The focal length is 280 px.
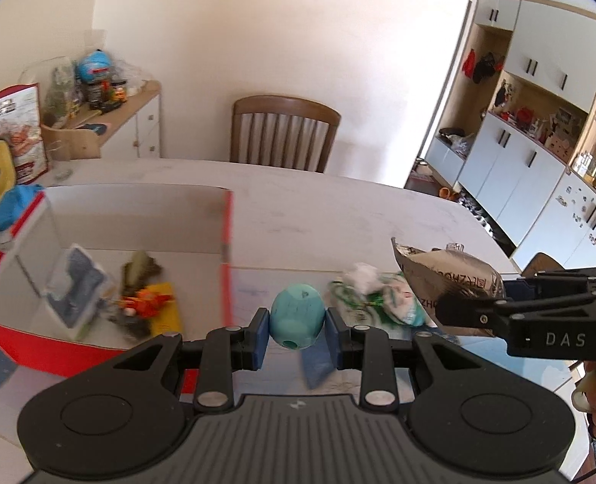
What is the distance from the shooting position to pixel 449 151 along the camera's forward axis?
2.564 m

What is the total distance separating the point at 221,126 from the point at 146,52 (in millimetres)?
487

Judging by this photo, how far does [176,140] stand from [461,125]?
2.994 meters

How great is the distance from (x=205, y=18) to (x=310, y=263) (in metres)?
1.046

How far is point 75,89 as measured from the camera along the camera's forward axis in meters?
0.669

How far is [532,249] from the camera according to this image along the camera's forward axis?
1.628 metres

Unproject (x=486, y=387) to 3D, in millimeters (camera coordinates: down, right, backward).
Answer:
(38, 49, -55)

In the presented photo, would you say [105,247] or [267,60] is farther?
[267,60]

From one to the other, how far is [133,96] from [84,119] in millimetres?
265

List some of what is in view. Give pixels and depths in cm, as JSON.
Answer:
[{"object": "red box", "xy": [223, 260], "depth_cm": 26.5}, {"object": "teal egg", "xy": [297, 315], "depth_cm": 13.5}]

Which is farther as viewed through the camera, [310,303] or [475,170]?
[475,170]

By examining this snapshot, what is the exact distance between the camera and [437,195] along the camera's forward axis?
8.328 ft

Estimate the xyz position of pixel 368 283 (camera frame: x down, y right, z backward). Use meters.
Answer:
(0.056, 0.097, -0.379)

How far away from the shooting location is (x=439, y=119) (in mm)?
2682

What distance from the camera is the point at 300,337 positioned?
0.131 meters

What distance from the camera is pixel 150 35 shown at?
798 mm

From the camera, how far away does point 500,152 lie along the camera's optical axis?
190.3 centimetres

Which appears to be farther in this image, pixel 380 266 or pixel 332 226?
pixel 332 226
